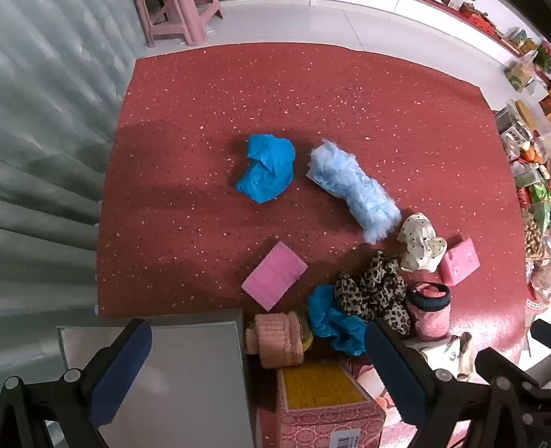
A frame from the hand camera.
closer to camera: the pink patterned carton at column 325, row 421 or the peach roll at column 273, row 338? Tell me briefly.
I'd say the pink patterned carton.
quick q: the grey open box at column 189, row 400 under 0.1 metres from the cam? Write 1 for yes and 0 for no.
0
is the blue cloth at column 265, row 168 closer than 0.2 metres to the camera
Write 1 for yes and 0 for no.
0
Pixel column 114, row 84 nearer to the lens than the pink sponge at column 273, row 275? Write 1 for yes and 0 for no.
0
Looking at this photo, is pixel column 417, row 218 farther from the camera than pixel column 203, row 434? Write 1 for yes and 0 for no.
1
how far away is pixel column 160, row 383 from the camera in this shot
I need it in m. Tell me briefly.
Close to 0.171 metres.
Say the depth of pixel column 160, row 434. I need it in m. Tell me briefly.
0.161 metres from the camera.
